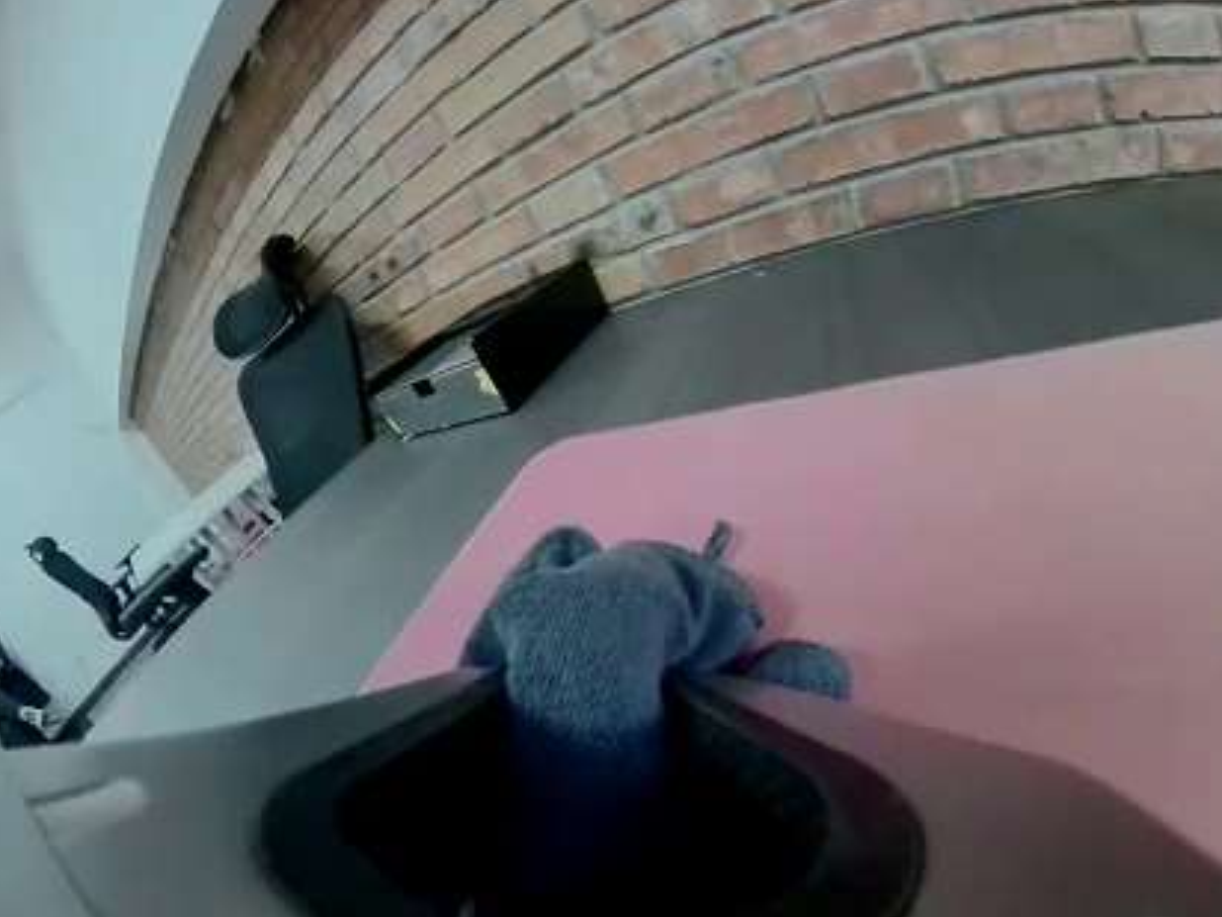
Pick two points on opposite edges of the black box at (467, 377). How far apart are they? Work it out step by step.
True size ≈ 30.9 cm
Opposite edges: (390, 426), (601, 292)
Apparent size = √((601 − 390)² + (426 − 292)²) = 250 px
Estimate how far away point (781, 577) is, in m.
0.141
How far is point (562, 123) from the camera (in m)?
0.463
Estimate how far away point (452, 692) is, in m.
0.077
